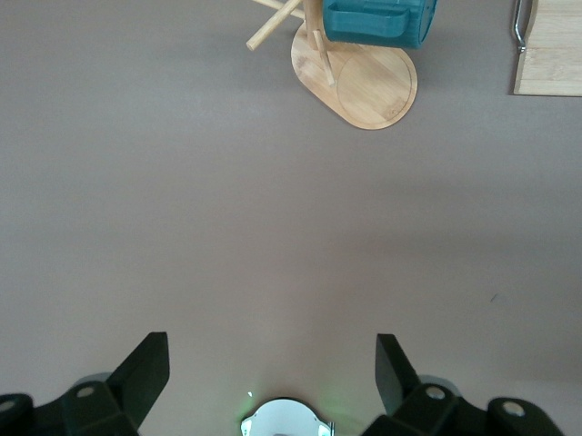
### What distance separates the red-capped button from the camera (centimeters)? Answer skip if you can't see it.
skip

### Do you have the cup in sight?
Yes

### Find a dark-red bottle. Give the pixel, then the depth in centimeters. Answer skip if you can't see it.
skip

